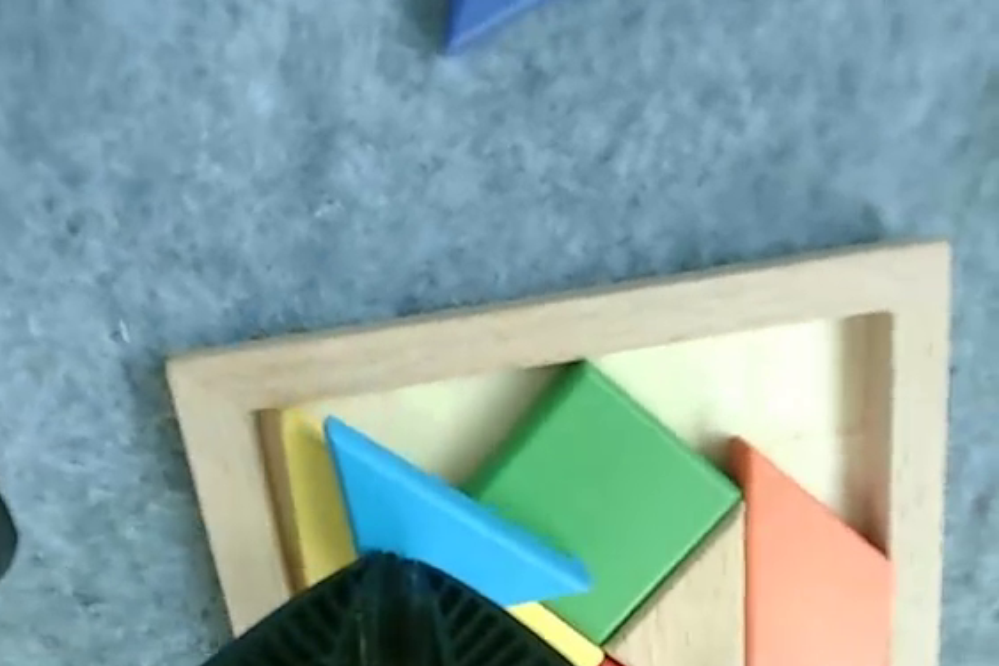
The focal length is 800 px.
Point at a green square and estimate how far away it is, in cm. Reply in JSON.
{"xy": [609, 487], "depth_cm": 12.6}
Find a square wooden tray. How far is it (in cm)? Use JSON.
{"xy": [575, 331], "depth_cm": 12.0}
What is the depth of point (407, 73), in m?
0.12
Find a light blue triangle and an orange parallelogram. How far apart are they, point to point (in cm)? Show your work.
Light blue triangle: pixel (433, 507), depth ~ 11.7 cm
Orange parallelogram: pixel (813, 602), depth ~ 13.5 cm
Offset in the image plane ~ 6.6 cm
Depth offset = 13.5 - 11.7 = 1.8 cm
Straight-line distance = sqrt(offset in the image plane**2 + depth offset**2) = sqrt(6.6**2 + 1.8**2) = 6.8 cm
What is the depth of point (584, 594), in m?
0.13
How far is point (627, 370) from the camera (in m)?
0.13
